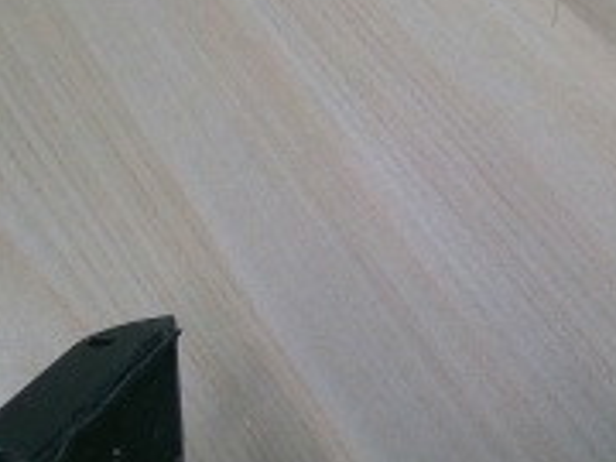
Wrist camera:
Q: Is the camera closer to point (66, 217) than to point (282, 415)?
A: no
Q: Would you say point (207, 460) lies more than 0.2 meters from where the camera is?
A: no
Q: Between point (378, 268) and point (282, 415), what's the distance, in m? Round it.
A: 0.03 meters
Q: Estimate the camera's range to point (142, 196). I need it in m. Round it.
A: 0.14 meters
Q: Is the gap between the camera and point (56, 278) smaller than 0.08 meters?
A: no
